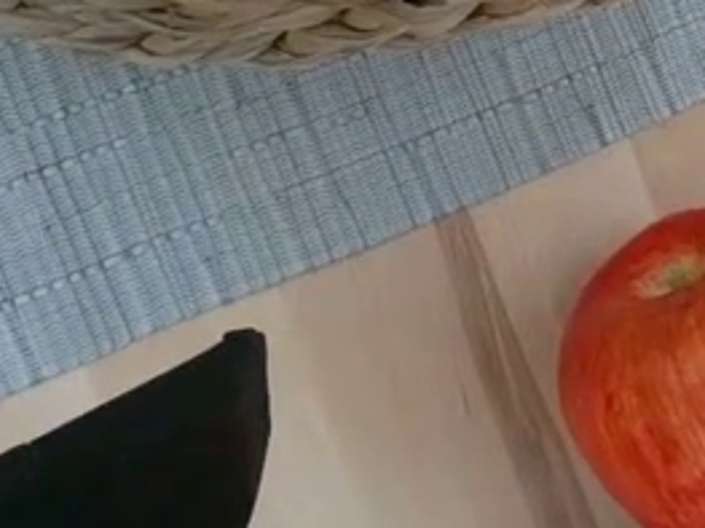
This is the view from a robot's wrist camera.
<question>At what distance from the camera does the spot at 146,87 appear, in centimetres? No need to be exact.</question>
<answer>roughly 21 centimetres</answer>
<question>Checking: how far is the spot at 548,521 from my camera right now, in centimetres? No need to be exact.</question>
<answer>roughly 21 centimetres</answer>
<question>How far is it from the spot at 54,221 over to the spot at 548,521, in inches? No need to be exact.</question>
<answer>roughly 5 inches</answer>
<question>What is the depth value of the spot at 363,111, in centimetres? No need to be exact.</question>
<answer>roughly 21 centimetres</answer>
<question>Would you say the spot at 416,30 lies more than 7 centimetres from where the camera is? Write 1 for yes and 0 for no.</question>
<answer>1</answer>
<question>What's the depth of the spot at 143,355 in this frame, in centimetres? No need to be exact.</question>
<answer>roughly 21 centimetres</answer>
